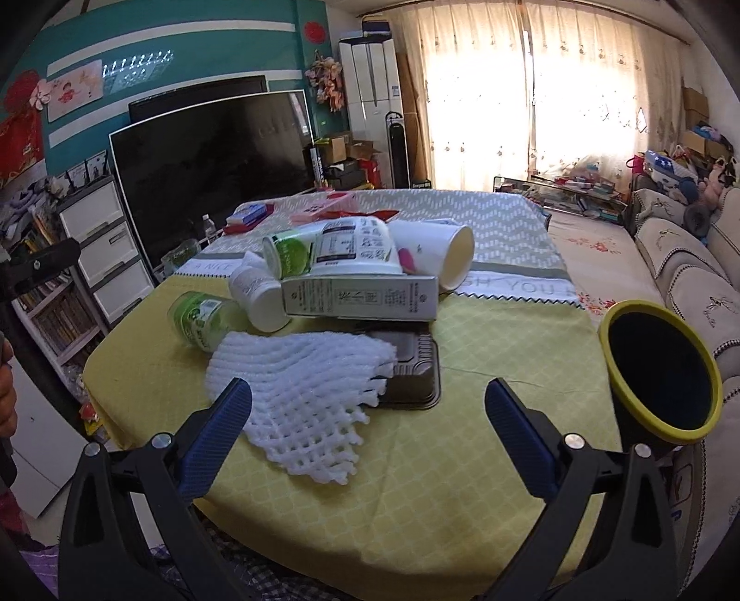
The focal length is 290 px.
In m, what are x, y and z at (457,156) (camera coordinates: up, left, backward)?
(1.462, -0.903, -2.488)

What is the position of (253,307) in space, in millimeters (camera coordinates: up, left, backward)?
(-4, 100, -236)

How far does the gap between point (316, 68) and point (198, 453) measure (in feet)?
9.10

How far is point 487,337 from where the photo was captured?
0.22 m

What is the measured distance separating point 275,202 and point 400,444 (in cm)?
57.9

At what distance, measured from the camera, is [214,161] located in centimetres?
139.4

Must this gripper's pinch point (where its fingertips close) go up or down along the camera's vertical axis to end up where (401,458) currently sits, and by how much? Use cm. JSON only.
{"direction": "down", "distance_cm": 5.6}

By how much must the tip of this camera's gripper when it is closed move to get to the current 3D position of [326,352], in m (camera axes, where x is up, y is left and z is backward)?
(0.006, 0.026, -0.043)

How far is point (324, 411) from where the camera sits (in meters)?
0.15

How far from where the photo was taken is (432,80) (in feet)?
7.00

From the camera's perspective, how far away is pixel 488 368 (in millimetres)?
196

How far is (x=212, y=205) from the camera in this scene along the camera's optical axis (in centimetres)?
148.7

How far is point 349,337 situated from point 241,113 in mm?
1912

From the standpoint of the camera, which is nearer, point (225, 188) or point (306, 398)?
point (306, 398)

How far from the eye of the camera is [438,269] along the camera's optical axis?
0.819 feet

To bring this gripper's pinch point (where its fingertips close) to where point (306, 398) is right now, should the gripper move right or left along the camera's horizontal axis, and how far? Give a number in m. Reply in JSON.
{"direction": "left", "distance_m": 0.037}

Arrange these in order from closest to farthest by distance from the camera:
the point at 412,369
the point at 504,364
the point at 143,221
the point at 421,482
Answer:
the point at 421,482
the point at 412,369
the point at 504,364
the point at 143,221

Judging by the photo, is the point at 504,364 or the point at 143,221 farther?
the point at 143,221

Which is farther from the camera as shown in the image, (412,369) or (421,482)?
(412,369)

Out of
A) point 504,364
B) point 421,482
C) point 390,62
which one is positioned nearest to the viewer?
point 421,482

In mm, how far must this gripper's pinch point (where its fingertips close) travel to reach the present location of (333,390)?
33

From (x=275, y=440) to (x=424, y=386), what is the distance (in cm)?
9.9

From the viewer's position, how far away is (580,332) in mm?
205

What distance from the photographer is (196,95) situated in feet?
3.79

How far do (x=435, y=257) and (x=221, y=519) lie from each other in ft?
0.87

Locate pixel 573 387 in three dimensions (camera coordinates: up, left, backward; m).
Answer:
(-0.063, -0.153, -0.164)

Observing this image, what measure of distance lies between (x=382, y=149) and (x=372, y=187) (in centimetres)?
40.7
